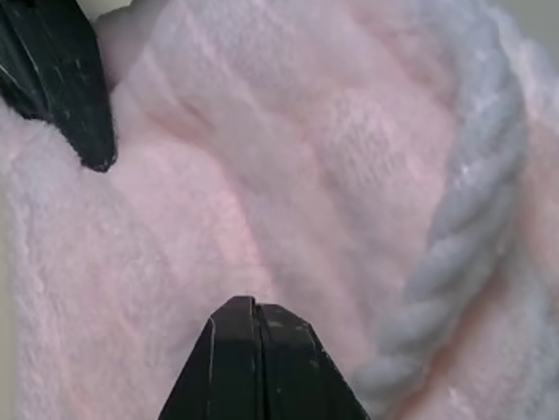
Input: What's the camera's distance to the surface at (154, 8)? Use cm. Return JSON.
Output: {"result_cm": 18.0}
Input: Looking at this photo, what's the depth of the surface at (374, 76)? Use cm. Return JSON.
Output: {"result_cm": 13.8}
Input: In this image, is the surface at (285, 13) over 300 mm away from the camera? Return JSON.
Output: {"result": false}
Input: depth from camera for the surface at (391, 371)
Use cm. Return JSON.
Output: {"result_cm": 11.3}
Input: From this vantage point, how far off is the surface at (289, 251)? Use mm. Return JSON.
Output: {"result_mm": 144}
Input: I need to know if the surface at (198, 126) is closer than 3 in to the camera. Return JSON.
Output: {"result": false}
